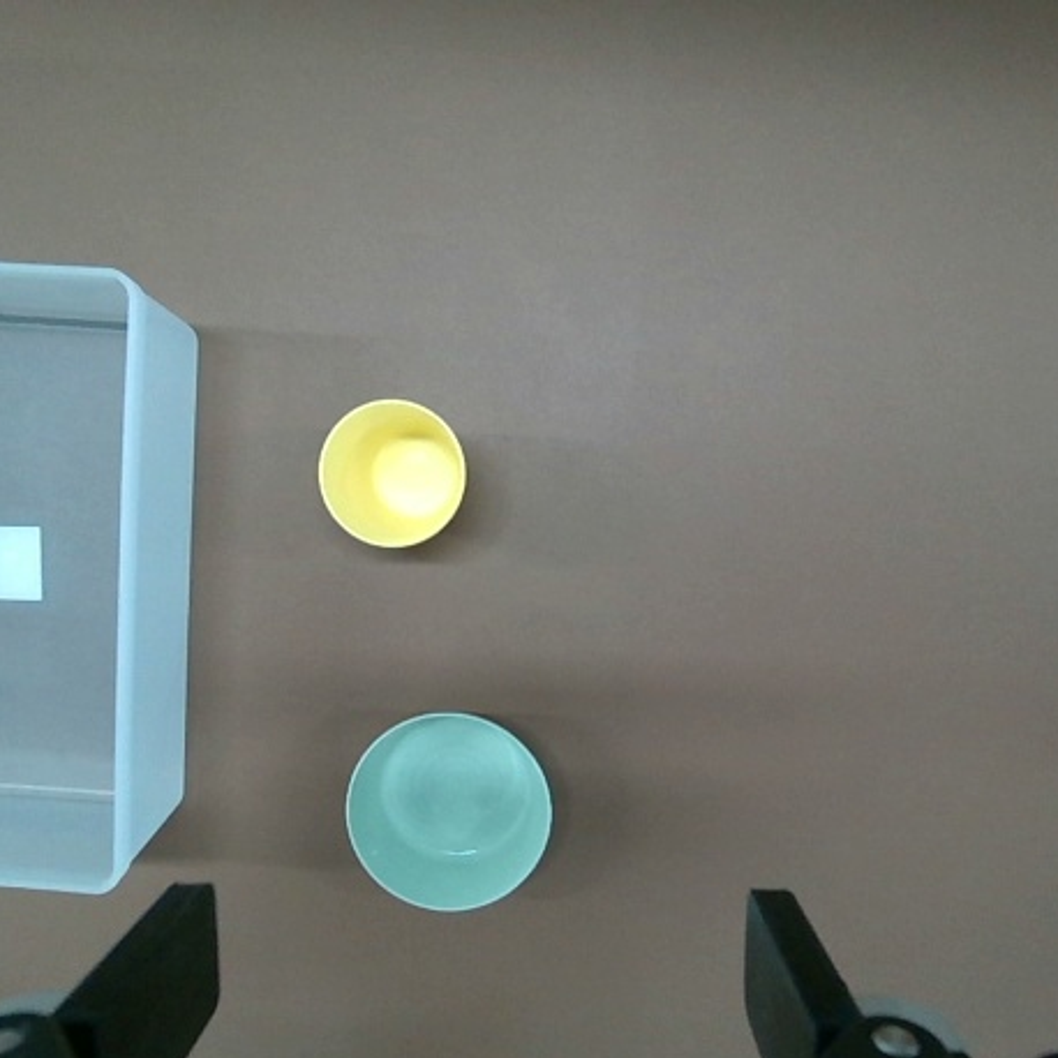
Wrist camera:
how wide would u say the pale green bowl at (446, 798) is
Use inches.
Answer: About 5 inches
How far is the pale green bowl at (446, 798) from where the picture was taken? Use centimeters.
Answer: About 57 centimeters
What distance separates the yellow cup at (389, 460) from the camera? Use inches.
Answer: About 22 inches
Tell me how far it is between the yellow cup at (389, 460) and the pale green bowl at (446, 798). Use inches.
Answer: About 9 inches
